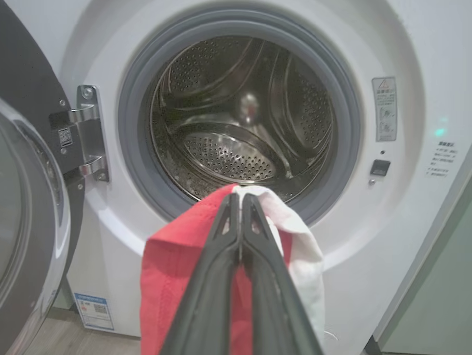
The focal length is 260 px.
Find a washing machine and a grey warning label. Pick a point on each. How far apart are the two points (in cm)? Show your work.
Washing machine: at (133, 56), depth ~ 31.7 cm
Grey warning label: at (384, 85), depth ~ 30.8 cm
Offset across the image ~ 31.2 cm
Depth offset = 31.7 - 30.8 = 0.9 cm
Distance = sqrt(offset across the image**2 + depth offset**2) = sqrt(31.2**2 + 0.9**2) = 31.2 cm
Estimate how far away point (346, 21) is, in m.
0.280
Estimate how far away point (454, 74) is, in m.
0.281
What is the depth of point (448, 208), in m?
0.375
